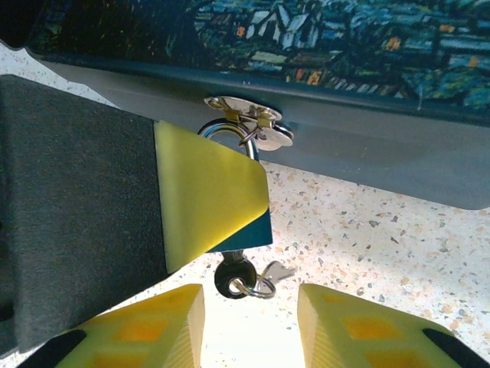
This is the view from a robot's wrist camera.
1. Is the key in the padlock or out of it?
A key is inserted in the padlock.
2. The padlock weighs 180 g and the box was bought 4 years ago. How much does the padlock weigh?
180 g
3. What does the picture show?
A robot gripper is near a padlock with keys in it, which hangs from the latch of a box with a painted-looking lid on a speckled surface.
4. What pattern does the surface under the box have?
Speckled, with small brown and grey flecks
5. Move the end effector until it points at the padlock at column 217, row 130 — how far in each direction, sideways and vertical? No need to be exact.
0.01 metres left and 0.05 metres up
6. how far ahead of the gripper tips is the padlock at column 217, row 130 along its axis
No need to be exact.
0.03 metres
